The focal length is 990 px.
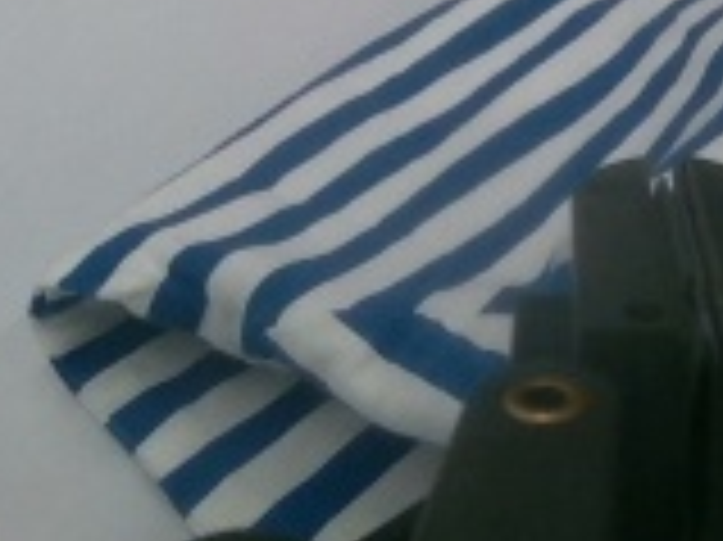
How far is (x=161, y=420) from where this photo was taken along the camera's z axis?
19.9cm

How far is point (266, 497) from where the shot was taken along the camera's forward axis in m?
0.184

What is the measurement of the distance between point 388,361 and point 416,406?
0.036ft

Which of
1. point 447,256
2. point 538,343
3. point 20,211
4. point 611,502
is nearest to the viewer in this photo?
point 611,502

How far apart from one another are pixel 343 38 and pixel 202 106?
0.138ft

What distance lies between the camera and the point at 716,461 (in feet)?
0.251

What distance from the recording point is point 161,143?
9.85 inches

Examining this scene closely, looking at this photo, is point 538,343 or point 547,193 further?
point 547,193

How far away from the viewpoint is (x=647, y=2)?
0.243m

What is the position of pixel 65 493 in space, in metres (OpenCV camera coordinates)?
(-0.050, 0.039, 0.192)

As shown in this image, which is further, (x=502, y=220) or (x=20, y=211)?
(x=20, y=211)

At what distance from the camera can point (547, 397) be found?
7.4 cm

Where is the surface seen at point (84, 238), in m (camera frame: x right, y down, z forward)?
(-0.058, -0.008, 0.231)

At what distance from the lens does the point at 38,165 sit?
249mm

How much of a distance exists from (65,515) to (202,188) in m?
0.073

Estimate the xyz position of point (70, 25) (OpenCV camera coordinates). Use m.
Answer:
(-0.077, -0.068, 0.285)

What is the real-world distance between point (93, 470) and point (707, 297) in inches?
5.49

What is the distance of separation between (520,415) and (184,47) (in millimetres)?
223

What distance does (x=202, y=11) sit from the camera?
0.285 m

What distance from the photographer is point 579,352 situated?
0.080 metres

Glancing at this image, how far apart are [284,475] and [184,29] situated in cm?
14.3

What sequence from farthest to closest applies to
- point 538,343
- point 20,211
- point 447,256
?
1. point 20,211
2. point 447,256
3. point 538,343
